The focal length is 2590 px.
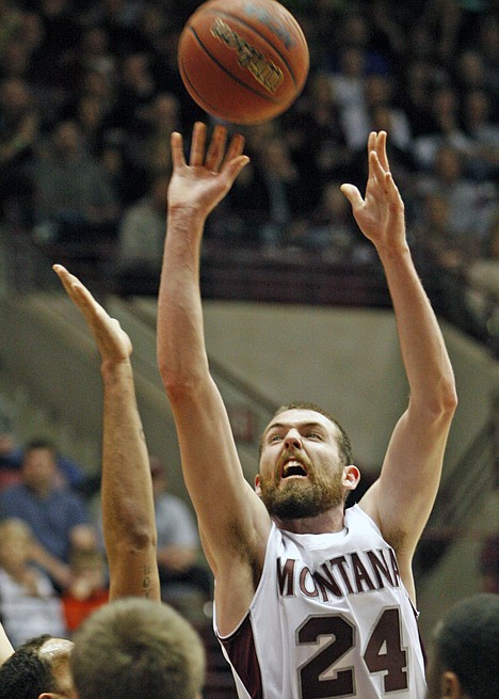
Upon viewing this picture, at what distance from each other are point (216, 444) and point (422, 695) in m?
0.95

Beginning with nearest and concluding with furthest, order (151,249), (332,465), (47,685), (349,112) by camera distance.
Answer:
(47,685)
(332,465)
(151,249)
(349,112)

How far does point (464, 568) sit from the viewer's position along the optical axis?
2141cm

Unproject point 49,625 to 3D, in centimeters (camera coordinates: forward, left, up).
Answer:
(1599, 124, -171)

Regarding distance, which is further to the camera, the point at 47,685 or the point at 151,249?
the point at 151,249

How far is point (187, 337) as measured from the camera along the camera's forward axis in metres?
7.59

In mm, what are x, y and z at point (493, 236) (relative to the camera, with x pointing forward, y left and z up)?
(23187, -2184, 1013)

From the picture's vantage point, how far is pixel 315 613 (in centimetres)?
743

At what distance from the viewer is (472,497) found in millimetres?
21828

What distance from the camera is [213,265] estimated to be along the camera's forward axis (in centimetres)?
2178

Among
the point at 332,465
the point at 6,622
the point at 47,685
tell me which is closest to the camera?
the point at 47,685

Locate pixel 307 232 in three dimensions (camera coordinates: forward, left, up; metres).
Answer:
(22.87, -0.51, 1.04)

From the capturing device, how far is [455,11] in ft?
93.9

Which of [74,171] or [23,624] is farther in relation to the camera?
[74,171]

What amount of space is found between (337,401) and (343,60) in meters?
4.75

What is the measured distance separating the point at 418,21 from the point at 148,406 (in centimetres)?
883

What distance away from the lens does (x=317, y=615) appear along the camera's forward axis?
7430 millimetres

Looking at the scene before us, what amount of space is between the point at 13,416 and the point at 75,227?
1.72 metres

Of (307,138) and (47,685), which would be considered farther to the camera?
(307,138)

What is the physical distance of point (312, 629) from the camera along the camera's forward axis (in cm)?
740

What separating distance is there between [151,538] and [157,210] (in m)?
14.0

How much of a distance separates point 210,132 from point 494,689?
18062 millimetres

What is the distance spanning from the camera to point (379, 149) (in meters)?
8.39
